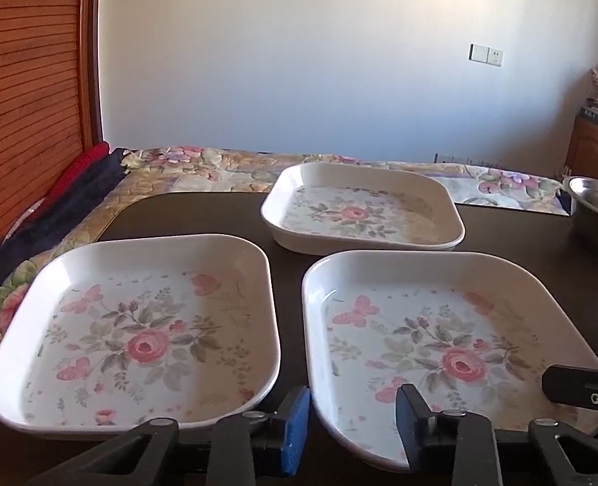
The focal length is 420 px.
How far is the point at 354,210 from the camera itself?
1.145 feet

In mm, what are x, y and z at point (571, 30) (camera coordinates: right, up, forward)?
(1321, 1162, 1618)

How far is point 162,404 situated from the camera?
0.172 m

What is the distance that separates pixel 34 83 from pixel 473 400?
40.13 inches

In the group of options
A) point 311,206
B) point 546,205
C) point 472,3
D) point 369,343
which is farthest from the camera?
point 472,3

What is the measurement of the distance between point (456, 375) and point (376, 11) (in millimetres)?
1933

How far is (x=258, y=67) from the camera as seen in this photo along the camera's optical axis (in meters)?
1.872

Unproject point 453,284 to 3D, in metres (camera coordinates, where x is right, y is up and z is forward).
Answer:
(0.090, -0.023, 0.234)

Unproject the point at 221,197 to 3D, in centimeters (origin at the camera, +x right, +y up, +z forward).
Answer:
(-6.9, 4.1, 37.2)

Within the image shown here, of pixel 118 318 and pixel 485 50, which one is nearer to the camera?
pixel 118 318

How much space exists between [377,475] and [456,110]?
6.742 ft

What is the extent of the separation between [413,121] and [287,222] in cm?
181.6

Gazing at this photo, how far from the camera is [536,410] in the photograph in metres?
0.158

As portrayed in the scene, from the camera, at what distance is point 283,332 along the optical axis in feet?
0.723

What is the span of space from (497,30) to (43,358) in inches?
84.71

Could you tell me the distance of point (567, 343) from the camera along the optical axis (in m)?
0.178

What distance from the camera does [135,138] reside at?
2.048 m

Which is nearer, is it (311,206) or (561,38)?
(311,206)

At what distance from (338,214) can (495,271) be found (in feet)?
0.487

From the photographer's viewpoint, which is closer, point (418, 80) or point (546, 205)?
point (546, 205)

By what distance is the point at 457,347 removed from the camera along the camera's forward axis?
0.196 meters

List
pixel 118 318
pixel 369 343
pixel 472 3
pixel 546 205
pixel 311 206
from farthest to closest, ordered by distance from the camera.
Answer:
1. pixel 472 3
2. pixel 546 205
3. pixel 311 206
4. pixel 118 318
5. pixel 369 343

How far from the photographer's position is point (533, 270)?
28.2cm
